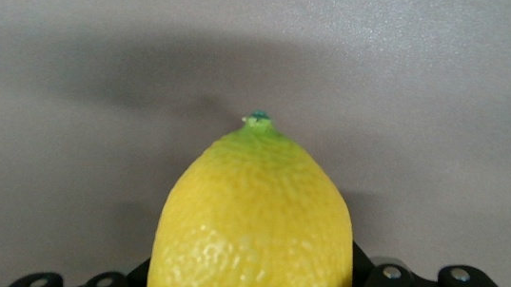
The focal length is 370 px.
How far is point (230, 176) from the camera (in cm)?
9.6
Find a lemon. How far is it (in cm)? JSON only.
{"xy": [252, 249], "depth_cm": 8.5}
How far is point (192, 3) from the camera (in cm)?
16.1
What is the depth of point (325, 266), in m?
0.091
